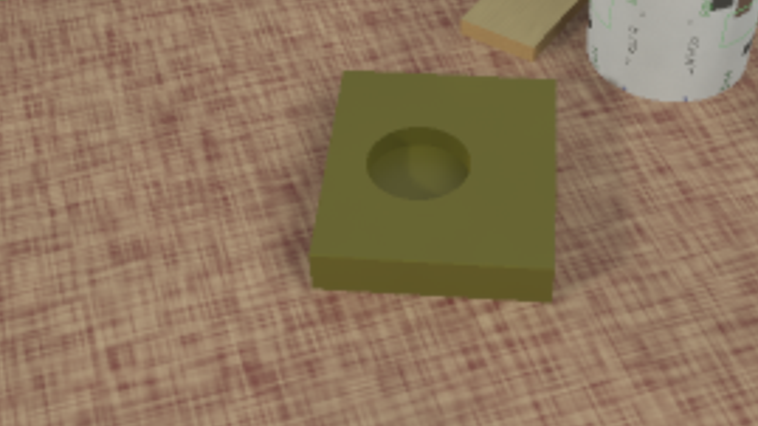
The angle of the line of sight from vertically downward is 44°.
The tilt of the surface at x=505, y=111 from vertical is 90°.
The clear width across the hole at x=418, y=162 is 3.7 cm.
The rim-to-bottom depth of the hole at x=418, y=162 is 0.9 cm.
